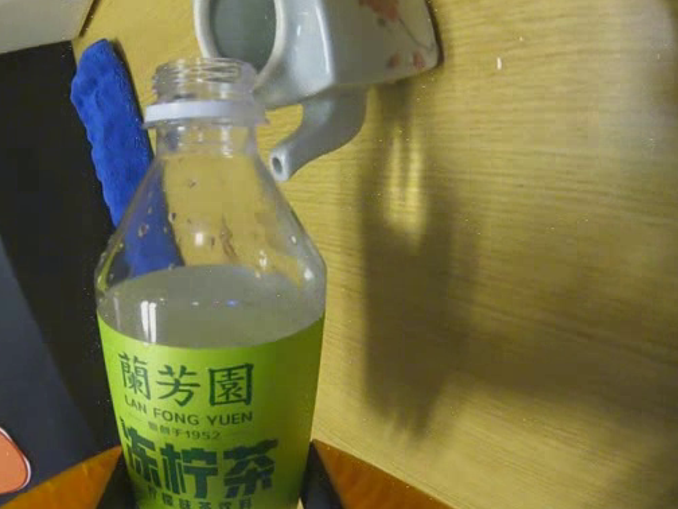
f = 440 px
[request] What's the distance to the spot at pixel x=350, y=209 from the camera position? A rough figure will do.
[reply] Depth: 22 centimetres.
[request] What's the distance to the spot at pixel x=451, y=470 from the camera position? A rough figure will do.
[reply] Depth: 23 centimetres.
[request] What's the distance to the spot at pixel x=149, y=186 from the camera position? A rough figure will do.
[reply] Depth: 9 centimetres.
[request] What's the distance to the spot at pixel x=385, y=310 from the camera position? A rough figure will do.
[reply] Depth: 23 centimetres.
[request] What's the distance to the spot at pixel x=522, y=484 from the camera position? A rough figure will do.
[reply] Depth: 19 centimetres.
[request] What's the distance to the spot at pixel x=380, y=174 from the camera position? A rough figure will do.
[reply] Depth: 20 centimetres.
